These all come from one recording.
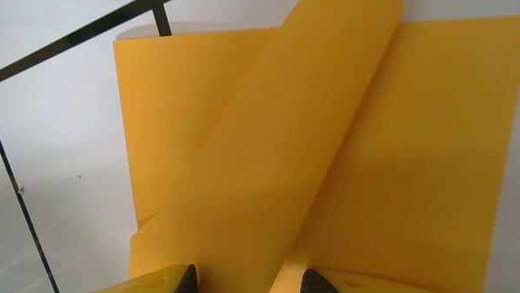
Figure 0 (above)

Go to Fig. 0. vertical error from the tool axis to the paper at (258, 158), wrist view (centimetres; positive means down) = -3.5
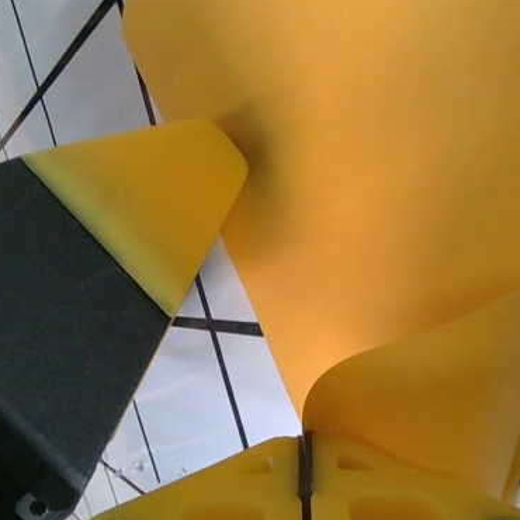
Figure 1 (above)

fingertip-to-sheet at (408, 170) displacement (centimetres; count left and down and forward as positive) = [-1.7, -4.4, 2.2]
